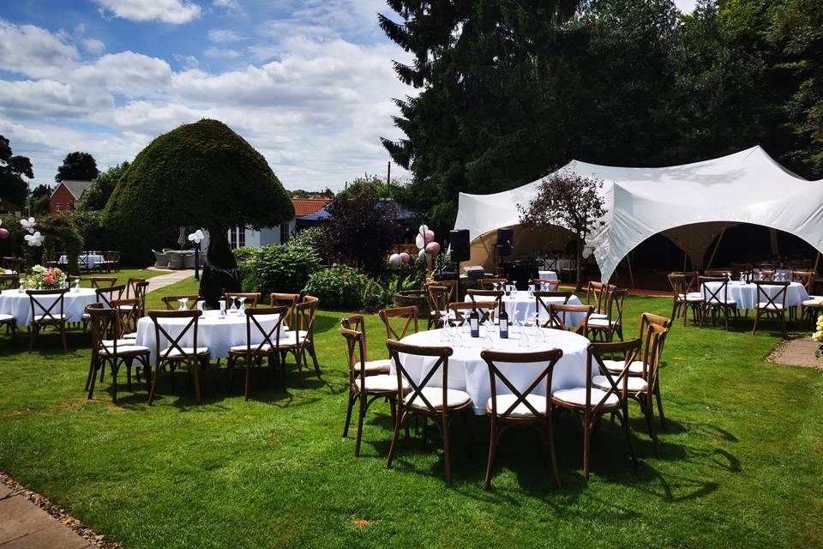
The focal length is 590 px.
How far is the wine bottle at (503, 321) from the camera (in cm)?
506.2
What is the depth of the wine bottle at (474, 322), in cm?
502.3
